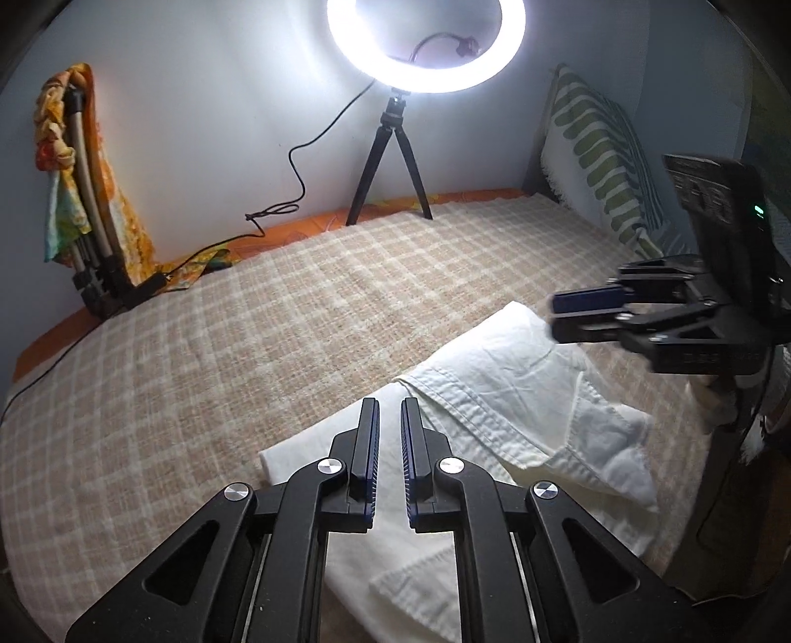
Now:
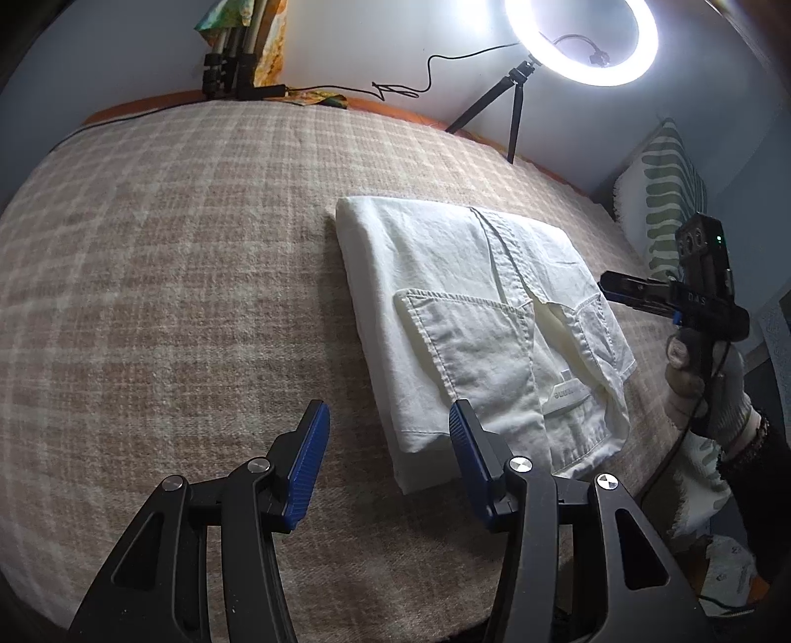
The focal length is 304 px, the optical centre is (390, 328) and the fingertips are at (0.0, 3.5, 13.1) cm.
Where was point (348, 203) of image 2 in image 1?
[265, 464]
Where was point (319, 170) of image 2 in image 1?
[228, 399]
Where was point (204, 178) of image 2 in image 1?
[134, 460]
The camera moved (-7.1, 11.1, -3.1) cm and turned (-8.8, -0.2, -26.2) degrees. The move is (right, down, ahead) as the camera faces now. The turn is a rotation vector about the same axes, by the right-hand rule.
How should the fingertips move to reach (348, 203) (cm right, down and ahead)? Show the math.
Match in image 1: (265, 464)
Lens distortion: too large to triangulate
Depth by eye ≈ 21.0 cm
Right of the camera ≈ -3.1 cm
Down from the camera ≈ -9.2 cm
Offset = (right, down, depth) - fingertips = (-3.1, -9.2, 21.0) - (0.0, 3.5, 13.1) = (-3.1, -12.7, 7.9) cm
Would closing now pinch that exact spot? no
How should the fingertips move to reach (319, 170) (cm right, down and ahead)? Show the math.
Match in image 1: (228, 399)
Lens distortion: too large to triangulate
Depth by eye ≈ 25.6 cm
Right of the camera ≈ -6.8 cm
Down from the camera ≈ -15.1 cm
Offset = (right, down, depth) - fingertips = (-6.8, -15.1, 25.6) - (0.0, 3.5, 13.1) = (-6.8, -18.6, 12.5) cm
Would closing now pinch that exact spot? no
